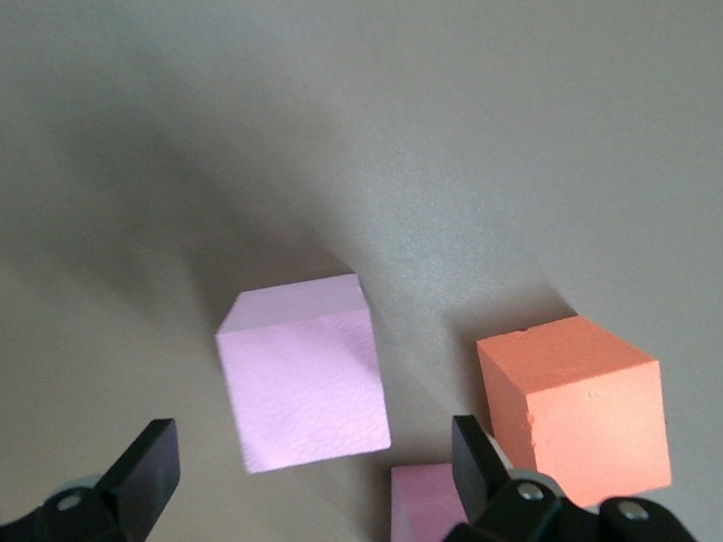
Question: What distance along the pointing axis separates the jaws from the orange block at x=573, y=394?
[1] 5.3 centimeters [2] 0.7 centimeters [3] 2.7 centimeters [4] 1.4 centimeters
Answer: 3

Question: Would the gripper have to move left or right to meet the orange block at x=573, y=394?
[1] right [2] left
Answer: 1

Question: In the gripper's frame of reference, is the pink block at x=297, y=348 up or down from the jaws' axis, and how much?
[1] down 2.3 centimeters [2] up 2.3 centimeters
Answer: 2

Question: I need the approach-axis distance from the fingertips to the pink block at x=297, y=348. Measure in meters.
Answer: 0.013 meters

